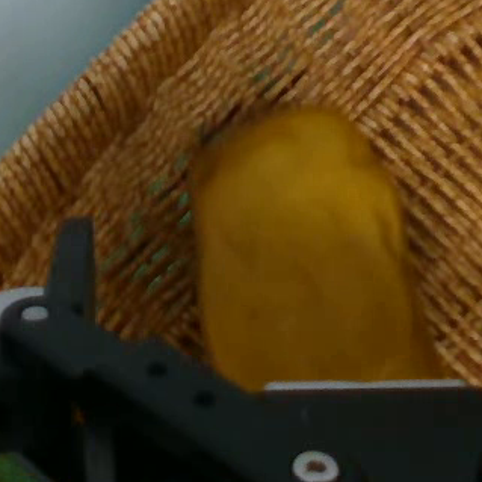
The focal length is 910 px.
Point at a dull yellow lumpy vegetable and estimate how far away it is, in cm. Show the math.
Location: (305, 284)
Opposite edges: (198, 284), (402, 233)
Span in pixels = √((402 − 198)² + (284 − 233)²) = 210 px
Actual span ≈ 5.0 cm
Depth = focal length × actual span ÷ span in pixels = 910 × 5.0 ÷ 210 = 21.7 cm
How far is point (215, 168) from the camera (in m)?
0.24
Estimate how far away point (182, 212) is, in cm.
25.8
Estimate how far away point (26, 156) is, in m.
0.21
